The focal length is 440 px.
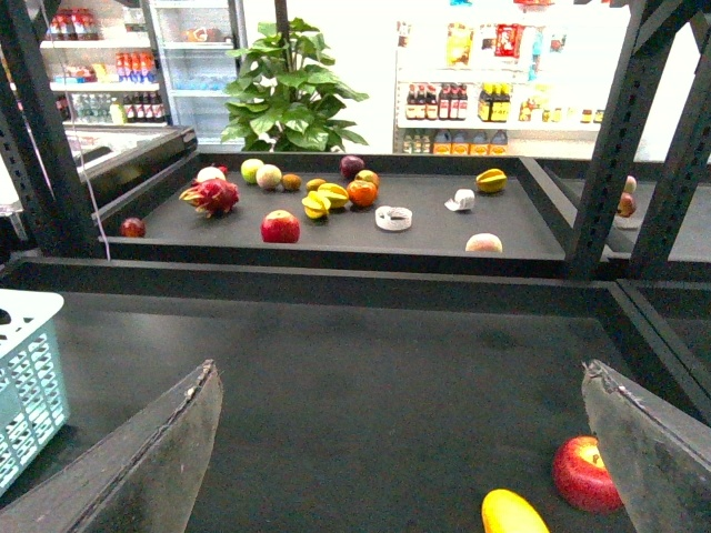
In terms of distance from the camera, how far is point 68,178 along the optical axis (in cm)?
87.6

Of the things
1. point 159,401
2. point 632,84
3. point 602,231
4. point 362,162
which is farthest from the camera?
point 362,162

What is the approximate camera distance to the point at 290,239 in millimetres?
1077

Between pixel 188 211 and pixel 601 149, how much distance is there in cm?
105.7

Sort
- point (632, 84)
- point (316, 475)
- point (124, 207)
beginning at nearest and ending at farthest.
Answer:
point (316, 475), point (632, 84), point (124, 207)

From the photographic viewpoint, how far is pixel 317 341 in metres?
0.776

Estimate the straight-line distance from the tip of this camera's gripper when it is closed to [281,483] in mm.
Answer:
516

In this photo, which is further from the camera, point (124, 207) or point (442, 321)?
point (124, 207)

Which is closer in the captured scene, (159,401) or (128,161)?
(159,401)

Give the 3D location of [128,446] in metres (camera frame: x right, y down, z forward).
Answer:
(-0.037, 0.029, 0.072)

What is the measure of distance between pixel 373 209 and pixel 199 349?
2.256 feet

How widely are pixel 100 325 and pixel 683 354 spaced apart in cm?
98.4

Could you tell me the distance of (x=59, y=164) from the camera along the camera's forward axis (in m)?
0.856

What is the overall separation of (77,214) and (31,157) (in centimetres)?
13.1

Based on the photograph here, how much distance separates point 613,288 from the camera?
809 millimetres

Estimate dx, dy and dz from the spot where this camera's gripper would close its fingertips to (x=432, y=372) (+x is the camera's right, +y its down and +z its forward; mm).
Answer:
(116, 139, 608)

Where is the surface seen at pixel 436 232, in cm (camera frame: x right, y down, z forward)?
(20.8, -10.2, 114.4)

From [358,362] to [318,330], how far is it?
11.2 centimetres

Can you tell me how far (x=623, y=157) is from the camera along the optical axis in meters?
0.719

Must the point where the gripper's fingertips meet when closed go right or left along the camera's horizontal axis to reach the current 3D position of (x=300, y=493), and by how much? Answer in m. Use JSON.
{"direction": "left", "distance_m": 0.075}

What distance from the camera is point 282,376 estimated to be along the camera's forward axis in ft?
2.314

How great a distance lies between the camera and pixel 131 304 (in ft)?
2.884

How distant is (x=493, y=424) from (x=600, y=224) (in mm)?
422

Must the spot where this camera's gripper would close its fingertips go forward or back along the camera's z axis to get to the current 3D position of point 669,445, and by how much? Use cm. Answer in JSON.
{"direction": "back", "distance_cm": 2.7}

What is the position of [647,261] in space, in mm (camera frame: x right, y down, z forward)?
(554, -20, 833)

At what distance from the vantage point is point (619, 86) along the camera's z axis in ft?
2.193

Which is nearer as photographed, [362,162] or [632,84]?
[632,84]
